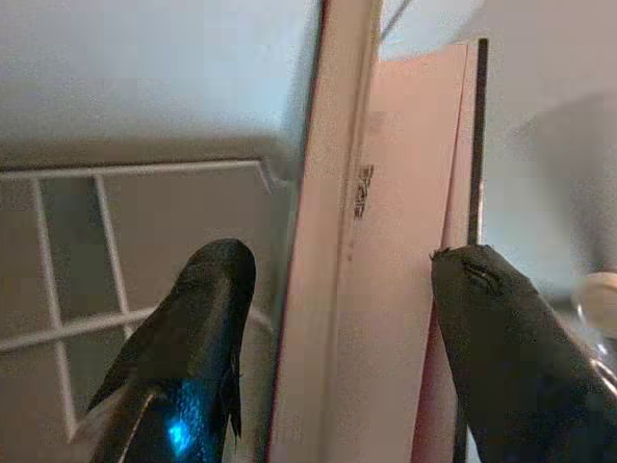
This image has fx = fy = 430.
Operator: Of the two, the surface at (349,17) and the surface at (473,212), which one is farther back?
Robot: surface at (473,212)
Operator: Find the distance between the surface at (404,350) and the camera. Use centimetres. Just the number.
Robot: 10.1
Operator: What distance separates the surface at (371,386) from the camera? Use centimetres. Just the number.
Robot: 9.9
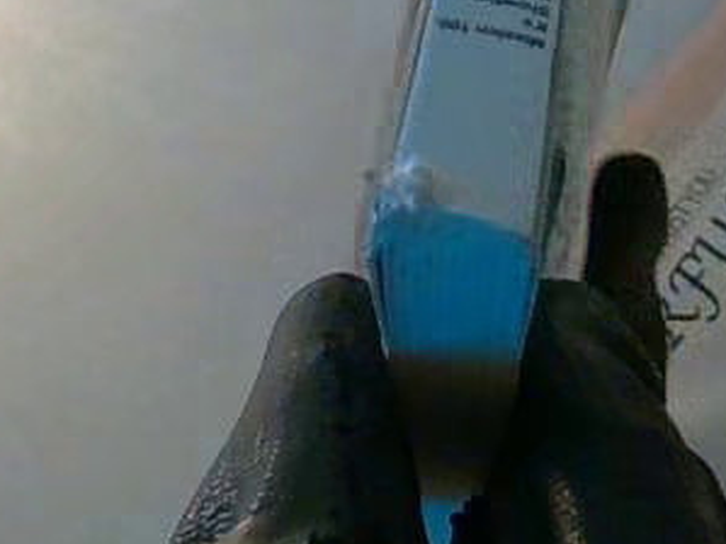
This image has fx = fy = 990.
Operator: Find the distance between the surface at (501,280) and the camera. Use centimetres. Just the number.
Robot: 7.8
Operator: What distance separates the surface at (520,418) from the camera? Use centimetres. Just the number.
Robot: 7.8
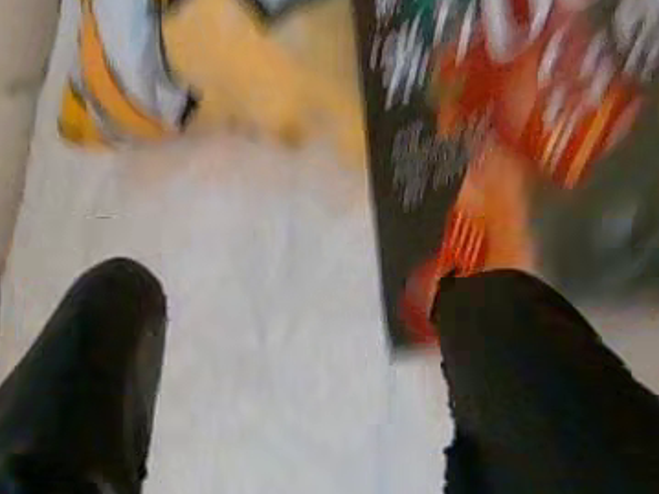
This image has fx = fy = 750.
Operator: Find the distance between the surface at (382,39) and the camera. Use centimetres. Just the number.
Robot: 18.2
Operator: What distance separates the surface at (142,105) from the camera? Use centimetres. Just the number.
Robot: 33.8
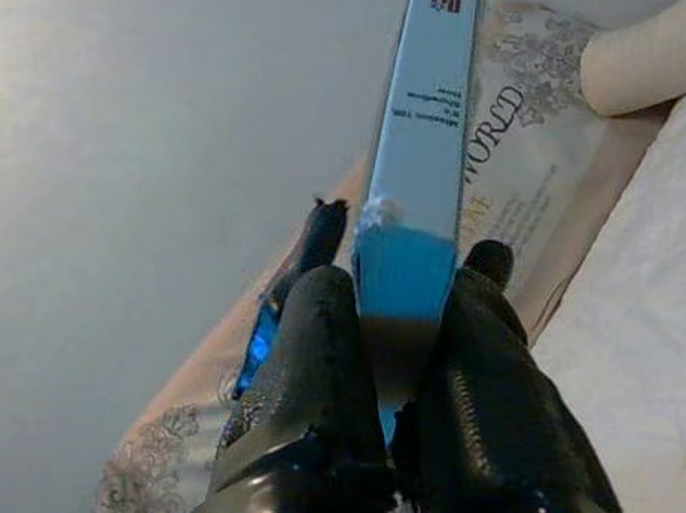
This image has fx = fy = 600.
Operator: Find the distance between the surface at (677,384) and the camera. Use centimetres. Just the number.
Robot: 57.5
Operator: What distance separates the surface at (377,372) from the camera? Use centimetres. Just the number.
Robot: 8.1
